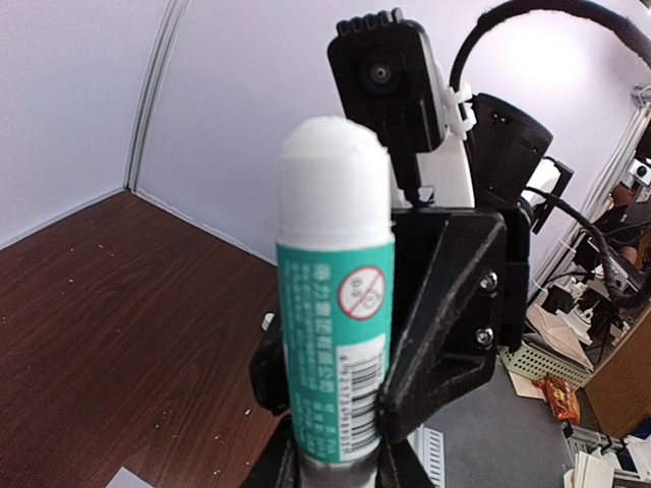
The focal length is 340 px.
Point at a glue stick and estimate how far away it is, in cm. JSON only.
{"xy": [336, 239], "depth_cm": 5.4}
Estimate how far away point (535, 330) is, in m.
0.69
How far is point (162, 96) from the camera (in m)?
0.69
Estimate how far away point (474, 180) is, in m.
0.18
